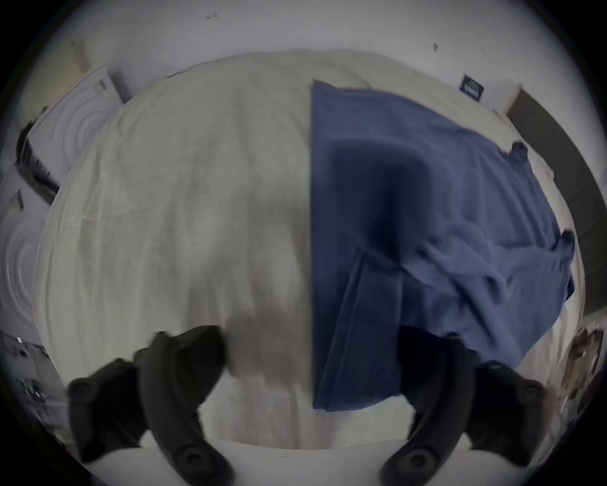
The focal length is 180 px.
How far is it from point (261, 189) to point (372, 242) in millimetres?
78

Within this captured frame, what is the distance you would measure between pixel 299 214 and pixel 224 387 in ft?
0.373

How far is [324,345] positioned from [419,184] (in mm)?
122

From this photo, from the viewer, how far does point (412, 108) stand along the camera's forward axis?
0.155m

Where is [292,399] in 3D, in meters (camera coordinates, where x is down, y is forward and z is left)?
(0.085, 0.074, 0.006)

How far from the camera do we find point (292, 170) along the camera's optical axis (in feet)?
0.394

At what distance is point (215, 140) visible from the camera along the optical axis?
0.443 feet

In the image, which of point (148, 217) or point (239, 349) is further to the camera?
point (148, 217)

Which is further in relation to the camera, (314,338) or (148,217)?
(148,217)

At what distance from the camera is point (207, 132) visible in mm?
141

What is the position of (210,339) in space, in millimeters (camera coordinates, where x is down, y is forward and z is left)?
(49, 76, 48)

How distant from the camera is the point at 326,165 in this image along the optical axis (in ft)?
0.383

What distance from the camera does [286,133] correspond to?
0.444 ft

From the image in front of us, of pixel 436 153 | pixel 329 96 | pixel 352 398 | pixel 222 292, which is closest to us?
pixel 352 398

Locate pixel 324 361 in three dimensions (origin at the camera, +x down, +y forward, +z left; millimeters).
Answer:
(62, 81, -11)

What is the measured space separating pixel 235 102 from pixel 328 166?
160mm

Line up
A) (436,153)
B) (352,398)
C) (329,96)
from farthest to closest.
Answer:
(329,96) > (436,153) > (352,398)

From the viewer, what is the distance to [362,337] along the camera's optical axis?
0.078 m

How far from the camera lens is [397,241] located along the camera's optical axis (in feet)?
0.307

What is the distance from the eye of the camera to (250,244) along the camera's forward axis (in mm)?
102

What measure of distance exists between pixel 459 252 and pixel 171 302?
18.9cm

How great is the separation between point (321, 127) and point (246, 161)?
0.224 ft

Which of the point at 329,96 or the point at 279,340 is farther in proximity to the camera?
the point at 329,96
